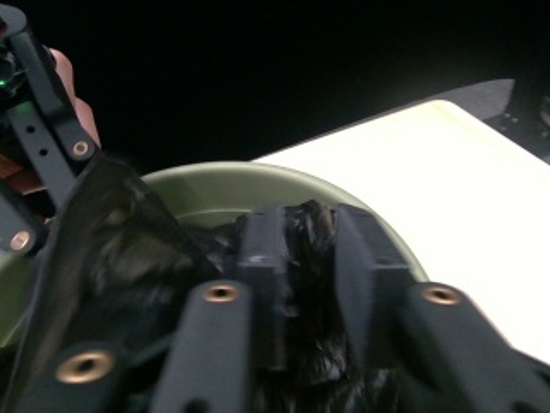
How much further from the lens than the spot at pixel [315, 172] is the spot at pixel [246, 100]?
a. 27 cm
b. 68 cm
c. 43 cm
b
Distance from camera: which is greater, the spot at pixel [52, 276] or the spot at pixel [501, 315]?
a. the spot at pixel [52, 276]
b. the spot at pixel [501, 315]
b
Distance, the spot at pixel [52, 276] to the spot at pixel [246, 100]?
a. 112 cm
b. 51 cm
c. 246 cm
a
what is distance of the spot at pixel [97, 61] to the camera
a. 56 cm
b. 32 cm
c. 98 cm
c
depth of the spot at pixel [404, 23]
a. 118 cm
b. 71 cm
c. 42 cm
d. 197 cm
a
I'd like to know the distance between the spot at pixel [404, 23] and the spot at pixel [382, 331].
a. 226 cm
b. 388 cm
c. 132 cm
c
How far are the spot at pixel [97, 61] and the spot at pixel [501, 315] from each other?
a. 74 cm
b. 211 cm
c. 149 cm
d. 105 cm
d
